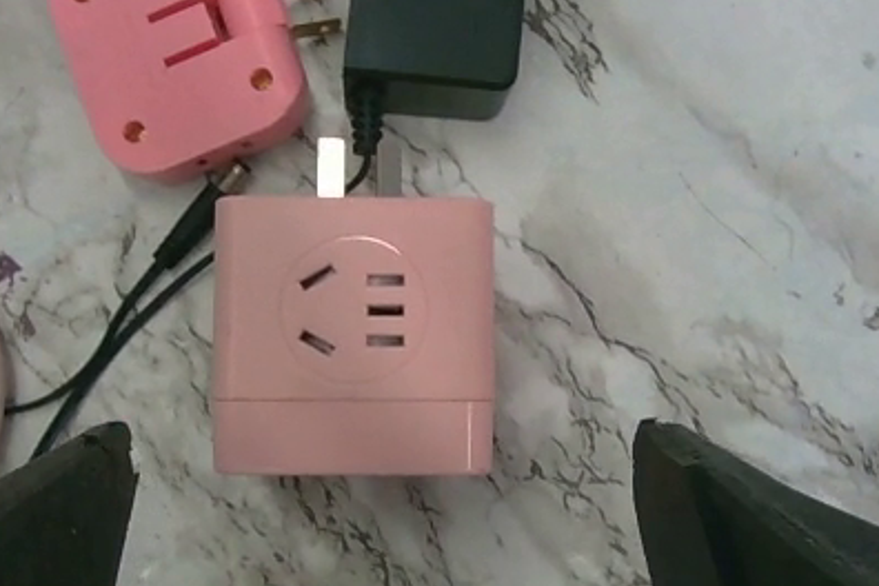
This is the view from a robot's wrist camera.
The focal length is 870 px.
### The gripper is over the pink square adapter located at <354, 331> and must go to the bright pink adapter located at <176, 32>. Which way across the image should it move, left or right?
left

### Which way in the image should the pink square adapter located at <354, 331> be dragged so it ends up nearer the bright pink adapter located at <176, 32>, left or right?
left

